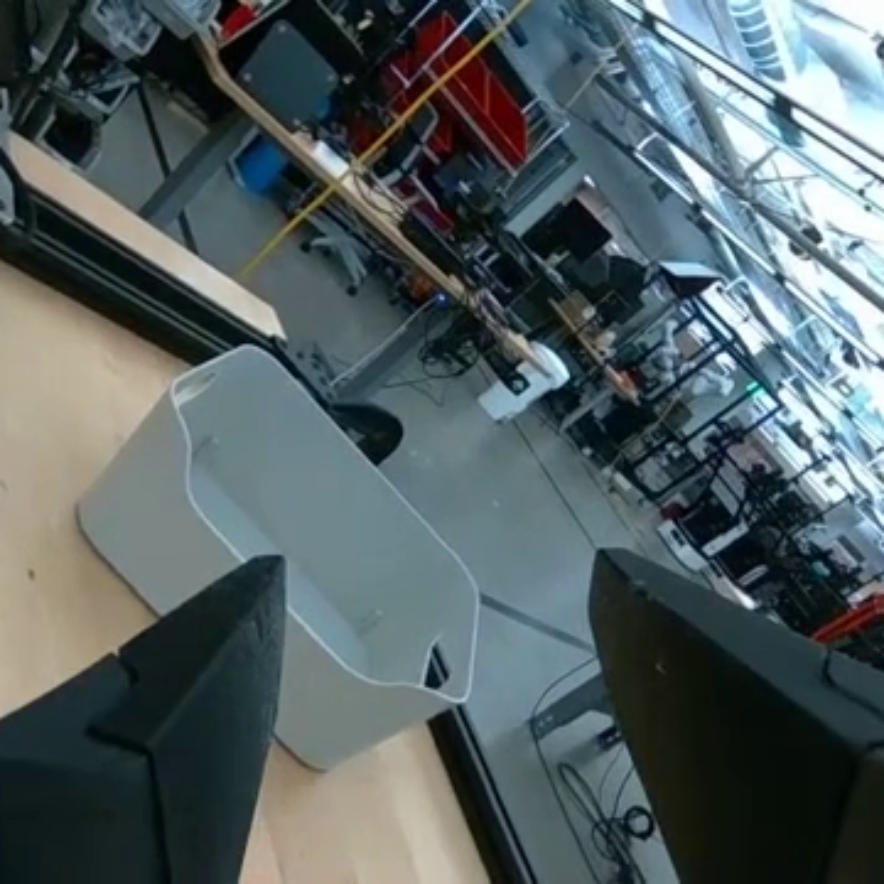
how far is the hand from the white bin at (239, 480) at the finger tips 37.2 centimetres
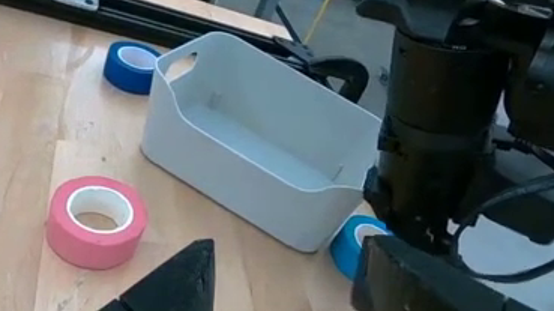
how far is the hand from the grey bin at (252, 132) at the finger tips 40.0 centimetres
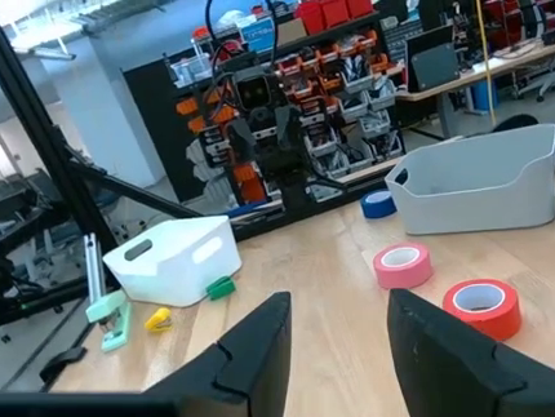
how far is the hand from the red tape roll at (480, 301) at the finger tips 28.8 centimetres
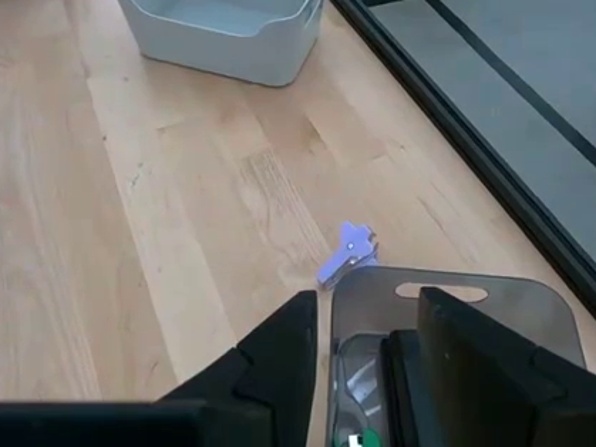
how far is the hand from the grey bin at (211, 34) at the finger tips 40.3 centimetres
